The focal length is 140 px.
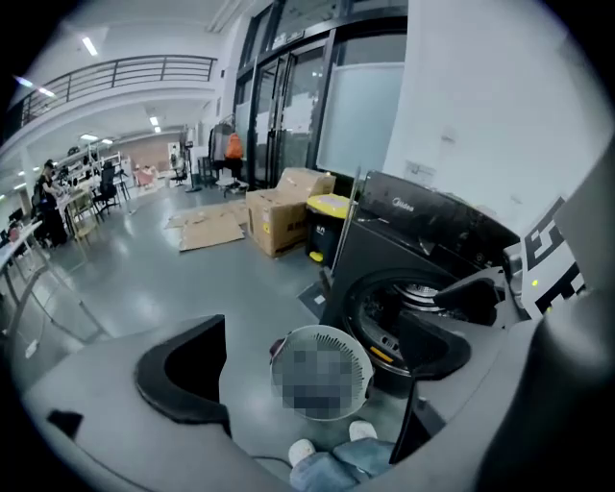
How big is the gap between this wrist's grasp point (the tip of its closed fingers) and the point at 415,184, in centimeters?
29.6

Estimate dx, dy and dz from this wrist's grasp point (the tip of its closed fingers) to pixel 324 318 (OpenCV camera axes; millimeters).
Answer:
(56, 280, 492)

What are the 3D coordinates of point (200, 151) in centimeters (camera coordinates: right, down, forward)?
(-279.6, -236.8, 281.7)

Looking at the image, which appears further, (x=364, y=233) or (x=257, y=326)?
(x=257, y=326)

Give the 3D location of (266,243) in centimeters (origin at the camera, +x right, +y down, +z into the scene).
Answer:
(-37.3, -0.2, 122.7)

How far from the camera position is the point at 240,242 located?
138.9 cm

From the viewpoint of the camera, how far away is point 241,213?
6.274ft

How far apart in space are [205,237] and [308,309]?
50.93 inches

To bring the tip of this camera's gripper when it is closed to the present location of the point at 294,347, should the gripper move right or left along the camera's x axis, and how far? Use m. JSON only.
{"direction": "left", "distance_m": 0.074}

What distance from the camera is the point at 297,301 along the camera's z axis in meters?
0.94

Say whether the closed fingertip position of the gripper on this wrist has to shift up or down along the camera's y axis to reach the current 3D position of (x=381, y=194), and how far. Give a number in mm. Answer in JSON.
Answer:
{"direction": "up", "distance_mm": 164}

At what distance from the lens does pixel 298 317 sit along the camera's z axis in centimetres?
84.0

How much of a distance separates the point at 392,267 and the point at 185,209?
8.860ft

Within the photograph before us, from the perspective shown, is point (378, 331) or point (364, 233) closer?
point (364, 233)

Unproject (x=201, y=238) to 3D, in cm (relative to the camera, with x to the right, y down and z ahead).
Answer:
(-114.2, -5.3, 132.4)

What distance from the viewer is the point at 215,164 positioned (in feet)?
8.50

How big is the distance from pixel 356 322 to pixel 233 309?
72.7cm

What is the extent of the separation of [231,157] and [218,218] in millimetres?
1220

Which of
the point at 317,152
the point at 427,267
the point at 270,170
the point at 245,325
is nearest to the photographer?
the point at 427,267

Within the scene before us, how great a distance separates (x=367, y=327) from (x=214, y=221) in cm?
194.0

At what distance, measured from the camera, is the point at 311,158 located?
1.57 m

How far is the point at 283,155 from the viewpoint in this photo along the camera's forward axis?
192.5cm

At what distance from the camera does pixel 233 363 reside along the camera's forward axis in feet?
1.79

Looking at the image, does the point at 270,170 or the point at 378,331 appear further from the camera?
the point at 270,170

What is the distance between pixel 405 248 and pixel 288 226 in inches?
39.98

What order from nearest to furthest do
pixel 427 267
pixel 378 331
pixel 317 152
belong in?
pixel 427 267 < pixel 378 331 < pixel 317 152

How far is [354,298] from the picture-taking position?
459 millimetres
